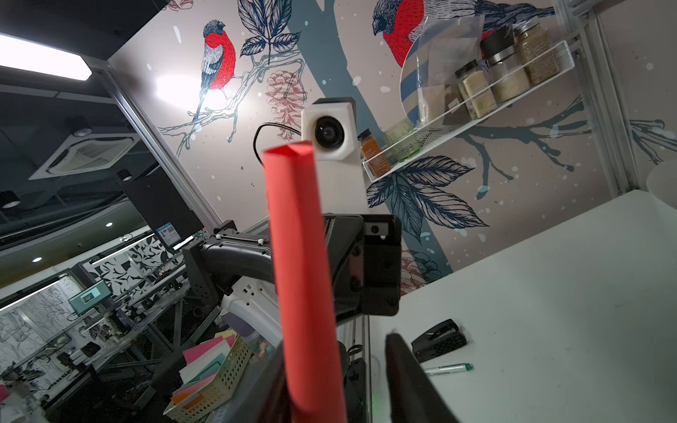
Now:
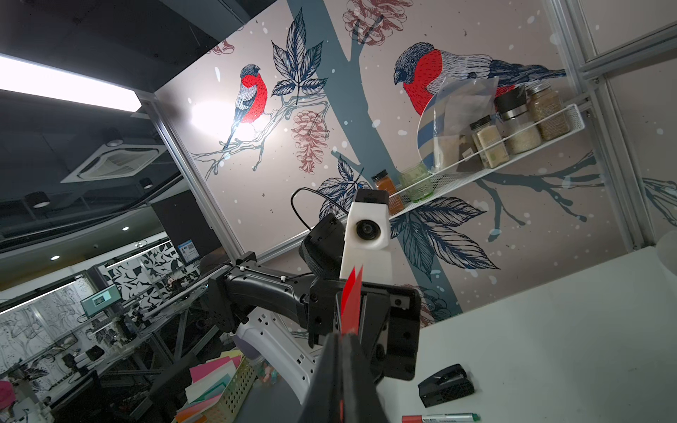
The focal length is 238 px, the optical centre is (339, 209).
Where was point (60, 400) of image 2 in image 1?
[58, 396]
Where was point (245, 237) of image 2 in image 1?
[226, 214]
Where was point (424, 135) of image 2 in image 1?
[407, 86]
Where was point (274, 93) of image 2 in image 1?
[243, 53]
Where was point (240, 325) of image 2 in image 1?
[224, 297]
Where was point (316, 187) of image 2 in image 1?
hidden
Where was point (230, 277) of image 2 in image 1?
[205, 246]
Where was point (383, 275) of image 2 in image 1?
moved
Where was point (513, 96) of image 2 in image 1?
[500, 37]
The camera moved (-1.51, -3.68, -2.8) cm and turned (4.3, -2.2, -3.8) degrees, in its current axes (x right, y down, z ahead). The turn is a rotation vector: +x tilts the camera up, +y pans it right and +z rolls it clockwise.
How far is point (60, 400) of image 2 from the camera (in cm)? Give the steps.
Match in image 1: (58, 396)
Lens distortion: small, but non-square pixels can throw off triangulation
Depth ≈ 175.8 cm
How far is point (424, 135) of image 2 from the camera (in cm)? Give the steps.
Match in image 1: (407, 86)
Lens distortion: small, but non-square pixels can throw off triangulation
Depth ≈ 54.5 cm
